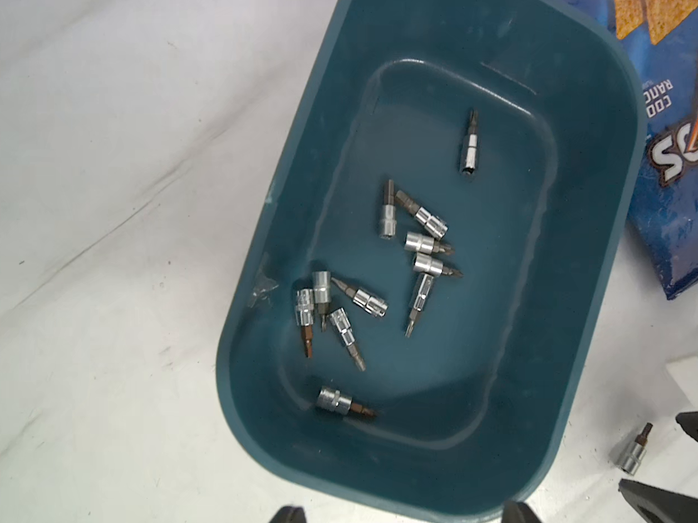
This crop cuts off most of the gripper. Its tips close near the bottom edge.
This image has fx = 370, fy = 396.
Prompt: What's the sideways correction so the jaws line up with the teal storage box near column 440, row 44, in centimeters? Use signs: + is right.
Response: +3.2

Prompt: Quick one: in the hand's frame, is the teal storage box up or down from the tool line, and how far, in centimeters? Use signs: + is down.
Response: -11.7

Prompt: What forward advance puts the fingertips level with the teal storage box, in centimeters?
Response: 20.3

